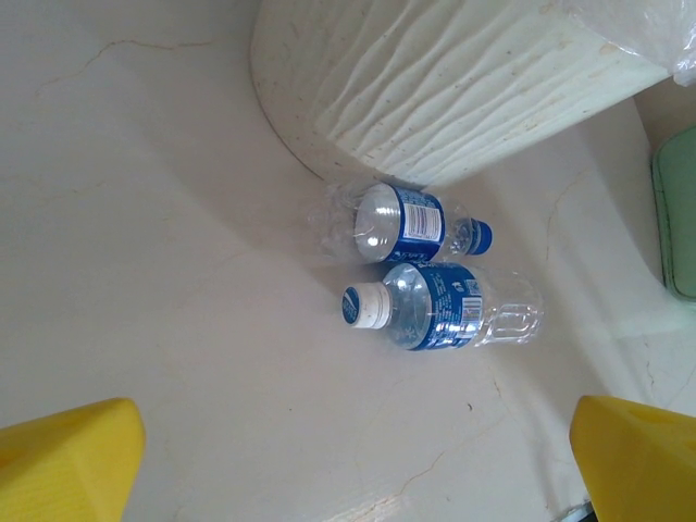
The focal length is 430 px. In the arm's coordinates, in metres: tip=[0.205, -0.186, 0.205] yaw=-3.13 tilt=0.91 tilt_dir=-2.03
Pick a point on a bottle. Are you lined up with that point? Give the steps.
Bottle: at (429, 305)
Going straight down, the gripper lands at: (196, 413)
Gap right in the image ≈ 0.128 m
Gap up in the image ≈ 0.065 m
Image right, in the arm's axes = (cos(yaw), sin(yaw)) = (cos(-3.13), sin(-3.13)) = (-1.000, -0.012)
Image up, in the arm's axes = (-sin(yaw), cos(yaw)) = (0.012, -1.000)
Move = gap right * image right + gap up * image up = 0.128 * (-1.000, -0.012) + 0.065 * (0.012, -1.000) = (-0.127, -0.067) m
Goal = tip + move = (0.205, -0.186) + (-0.127, -0.067) = (0.078, -0.253) m
Length of the move = sqrt((-0.127)^2 + (-0.067)^2) = 0.144 m
Lined up (within 0.02 m)? 0.144 >= 0.02, so no
